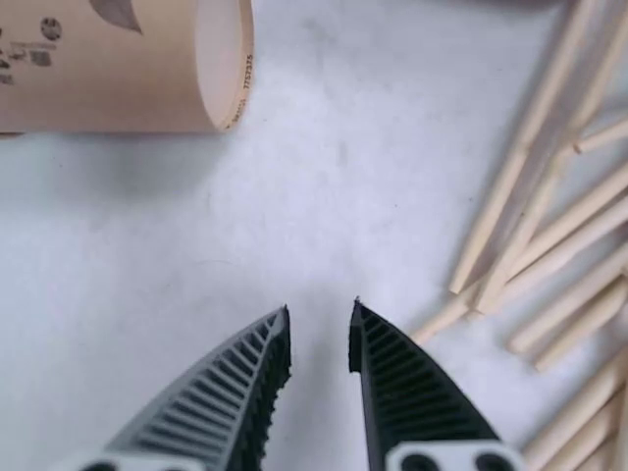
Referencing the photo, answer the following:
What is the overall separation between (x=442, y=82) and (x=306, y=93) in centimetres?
4.8

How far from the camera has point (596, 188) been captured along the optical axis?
13.6 centimetres

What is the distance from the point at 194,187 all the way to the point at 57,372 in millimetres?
89

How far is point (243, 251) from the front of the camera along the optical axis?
163 mm

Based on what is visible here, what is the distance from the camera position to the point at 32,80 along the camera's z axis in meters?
0.12

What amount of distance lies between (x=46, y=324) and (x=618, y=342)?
0.20 m

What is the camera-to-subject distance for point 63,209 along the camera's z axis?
183 mm

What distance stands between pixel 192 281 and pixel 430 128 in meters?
0.10

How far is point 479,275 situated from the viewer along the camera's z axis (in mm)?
144

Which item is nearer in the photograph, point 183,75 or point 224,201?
point 183,75

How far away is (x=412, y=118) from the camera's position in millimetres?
156

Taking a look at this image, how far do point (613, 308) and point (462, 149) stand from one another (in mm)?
66

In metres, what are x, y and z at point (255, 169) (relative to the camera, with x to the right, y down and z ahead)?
(-0.022, -0.025, 0.167)

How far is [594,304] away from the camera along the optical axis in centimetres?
13.4

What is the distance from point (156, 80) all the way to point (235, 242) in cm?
6.4

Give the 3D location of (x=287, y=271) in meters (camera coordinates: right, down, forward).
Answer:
(-0.009, 0.013, 0.158)

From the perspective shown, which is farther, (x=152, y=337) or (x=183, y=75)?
(x=152, y=337)

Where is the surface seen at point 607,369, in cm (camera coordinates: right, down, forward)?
(8.7, 4.0, 13.1)

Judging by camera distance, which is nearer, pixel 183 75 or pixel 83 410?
pixel 183 75

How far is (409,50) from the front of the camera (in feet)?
0.52

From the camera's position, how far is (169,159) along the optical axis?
0.17 metres
